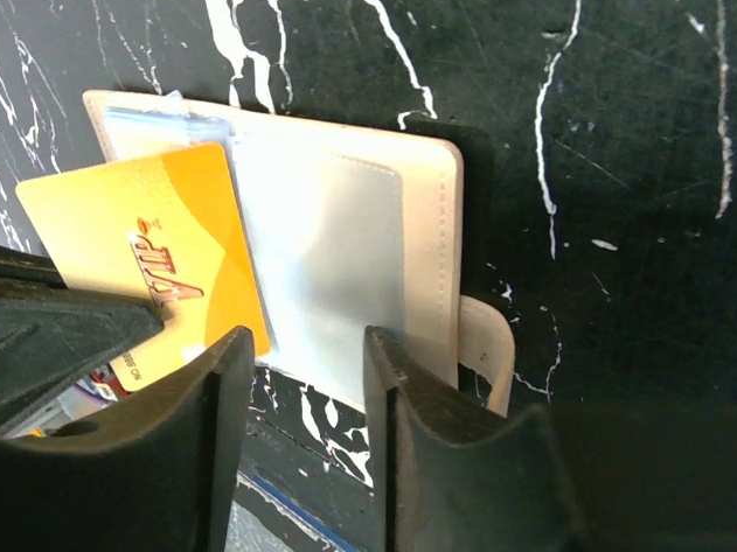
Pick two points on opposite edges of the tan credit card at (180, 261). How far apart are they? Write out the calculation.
Real size ≈ 5.3 cm
Endpoints: (73, 288), (245, 245)
Apparent size = √((245 - 73)² + (288 - 245)²) = 177 px
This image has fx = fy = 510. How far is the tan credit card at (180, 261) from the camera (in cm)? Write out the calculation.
Depth = focal length × real size / apparent size = 510 × 5.3 / 177 = 15.3 cm
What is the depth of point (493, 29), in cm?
9.2
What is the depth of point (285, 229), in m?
0.152
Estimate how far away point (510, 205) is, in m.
0.107
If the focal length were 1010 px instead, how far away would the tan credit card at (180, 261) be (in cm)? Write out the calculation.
Depth = focal length × real size / apparent size = 1010 × 5.3 / 177 = 30.2 cm
